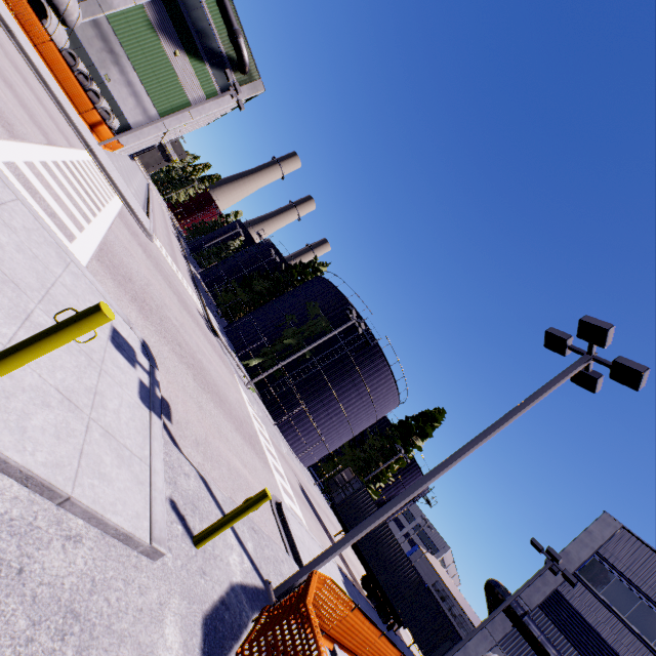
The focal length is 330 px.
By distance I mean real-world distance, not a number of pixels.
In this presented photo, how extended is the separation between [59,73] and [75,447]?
2558cm

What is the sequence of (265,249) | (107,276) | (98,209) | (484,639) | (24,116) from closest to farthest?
(107,276), (24,116), (98,209), (484,639), (265,249)

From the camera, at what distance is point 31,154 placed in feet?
28.7

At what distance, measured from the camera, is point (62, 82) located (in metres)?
19.2

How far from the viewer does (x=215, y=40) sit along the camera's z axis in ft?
93.8

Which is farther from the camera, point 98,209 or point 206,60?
point 206,60

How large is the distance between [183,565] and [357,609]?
5987 millimetres

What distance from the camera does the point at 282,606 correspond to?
211 inches

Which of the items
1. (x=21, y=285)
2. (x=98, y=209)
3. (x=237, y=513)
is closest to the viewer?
(x=21, y=285)

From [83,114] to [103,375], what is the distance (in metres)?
23.5

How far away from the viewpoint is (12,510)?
279cm

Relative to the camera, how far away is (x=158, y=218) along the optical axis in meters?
37.3

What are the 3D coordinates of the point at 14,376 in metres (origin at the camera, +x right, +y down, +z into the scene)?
(-3.28, 0.51, 3.44)

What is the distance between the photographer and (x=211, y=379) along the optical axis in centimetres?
1454

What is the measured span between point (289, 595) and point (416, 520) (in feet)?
285

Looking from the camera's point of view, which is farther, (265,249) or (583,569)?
(265,249)

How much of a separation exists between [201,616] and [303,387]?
26.0 metres

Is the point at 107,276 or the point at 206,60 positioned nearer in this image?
the point at 107,276

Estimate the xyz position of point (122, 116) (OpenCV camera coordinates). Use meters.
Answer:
(-17.53, -18.06, 27.98)

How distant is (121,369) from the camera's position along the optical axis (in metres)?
5.91

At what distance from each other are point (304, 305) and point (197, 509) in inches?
1108

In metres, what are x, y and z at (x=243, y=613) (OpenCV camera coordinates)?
(-1.41, 4.75, 5.45)

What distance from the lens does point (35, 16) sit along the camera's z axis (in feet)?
58.4
